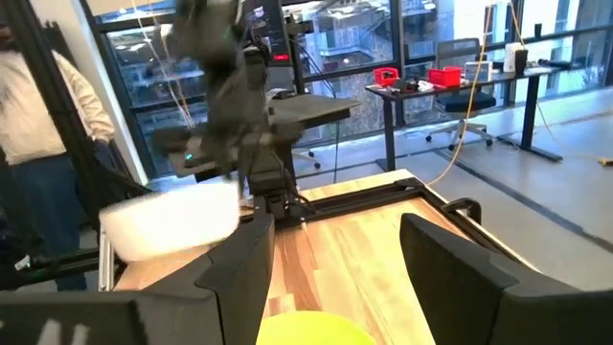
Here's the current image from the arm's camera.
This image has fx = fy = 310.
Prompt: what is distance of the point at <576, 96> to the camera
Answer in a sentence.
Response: From the lens, the point at <576, 96> is about 4.43 m away.

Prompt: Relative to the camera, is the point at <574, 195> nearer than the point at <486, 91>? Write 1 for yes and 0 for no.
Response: 1

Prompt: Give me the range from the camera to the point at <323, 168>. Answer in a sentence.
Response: The distance from the camera to the point at <323, 168> comes out to 3.53 m.

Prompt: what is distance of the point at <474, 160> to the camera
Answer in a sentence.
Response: From the look of it, the point at <474, 160> is 3.22 m from the camera.

